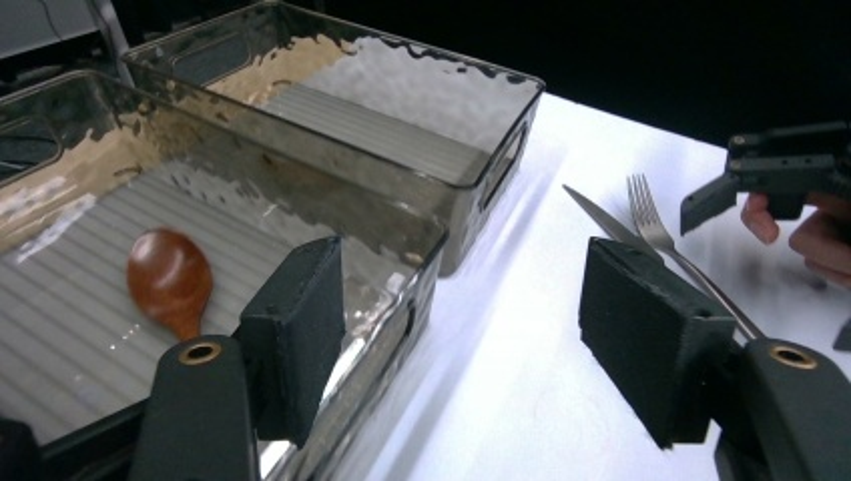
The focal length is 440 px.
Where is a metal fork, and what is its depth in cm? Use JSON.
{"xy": [665, 235], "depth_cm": 32.0}
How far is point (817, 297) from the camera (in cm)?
30.1
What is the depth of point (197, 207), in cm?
30.1
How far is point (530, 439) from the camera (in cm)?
21.6
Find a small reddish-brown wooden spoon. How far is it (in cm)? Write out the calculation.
Pixel: (171, 281)
Edges: (127, 270), (210, 294)
Size in pixels = √((210 − 127)² + (294 − 270)²) = 86 px
True size ≈ 4.5 cm
Depth = focal length × true size ÷ size in pixels = 440 × 4.5 ÷ 86 = 23.0 cm
